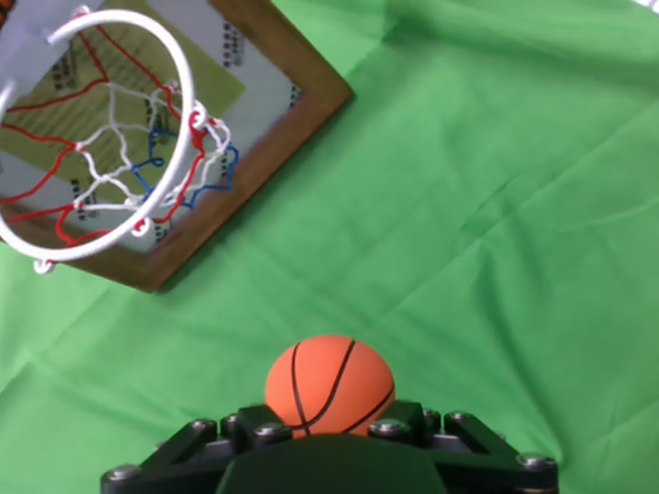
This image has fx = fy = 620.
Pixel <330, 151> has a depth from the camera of 20.5 inches.
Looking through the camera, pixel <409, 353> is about 19.9 inches away.
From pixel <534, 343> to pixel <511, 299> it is 1.5 inches.
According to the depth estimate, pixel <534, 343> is 18.9 inches from the camera.
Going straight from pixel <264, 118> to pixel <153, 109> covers 3.7 inches.
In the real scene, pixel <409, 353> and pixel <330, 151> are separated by 7.1 inches, point to point.
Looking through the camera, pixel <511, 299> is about 19.0 inches away.
